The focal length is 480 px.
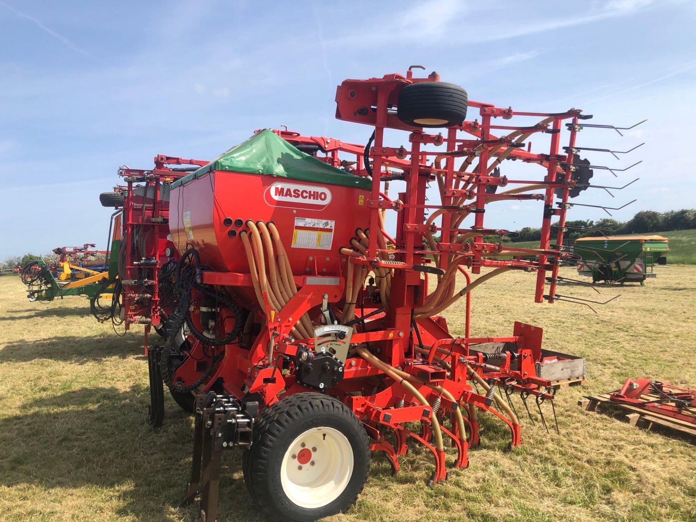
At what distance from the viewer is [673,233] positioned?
116 ft

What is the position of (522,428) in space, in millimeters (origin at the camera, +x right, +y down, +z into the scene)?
(1795, 1727, 4918)

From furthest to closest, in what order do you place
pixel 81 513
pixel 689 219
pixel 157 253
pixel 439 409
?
pixel 689 219 > pixel 157 253 > pixel 439 409 > pixel 81 513

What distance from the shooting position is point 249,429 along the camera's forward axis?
312 cm

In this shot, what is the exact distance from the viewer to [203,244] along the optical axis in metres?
3.98

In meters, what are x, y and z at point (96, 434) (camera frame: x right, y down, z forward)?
(-2.53, 1.75, 4.81)

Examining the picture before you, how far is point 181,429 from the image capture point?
16.0 ft

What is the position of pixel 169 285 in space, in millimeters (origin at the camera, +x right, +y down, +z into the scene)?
(-1795, 249, 4789)

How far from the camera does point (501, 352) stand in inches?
198

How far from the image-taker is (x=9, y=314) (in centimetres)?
1305

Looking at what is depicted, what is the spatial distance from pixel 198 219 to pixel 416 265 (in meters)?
1.82

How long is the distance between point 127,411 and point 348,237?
3437 millimetres

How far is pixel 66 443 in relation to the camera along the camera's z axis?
4602 mm

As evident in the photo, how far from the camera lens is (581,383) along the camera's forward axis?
249 inches

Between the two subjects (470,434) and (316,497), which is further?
(470,434)

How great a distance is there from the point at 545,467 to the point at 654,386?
223cm

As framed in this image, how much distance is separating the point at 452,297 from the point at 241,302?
1.92 metres

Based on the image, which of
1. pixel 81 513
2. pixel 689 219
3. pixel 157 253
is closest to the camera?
pixel 81 513

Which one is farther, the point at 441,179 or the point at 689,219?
the point at 689,219

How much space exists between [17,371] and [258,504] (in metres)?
5.91

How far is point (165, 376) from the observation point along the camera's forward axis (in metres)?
4.50

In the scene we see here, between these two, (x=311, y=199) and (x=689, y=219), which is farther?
(x=689, y=219)

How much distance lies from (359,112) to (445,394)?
2.46 metres
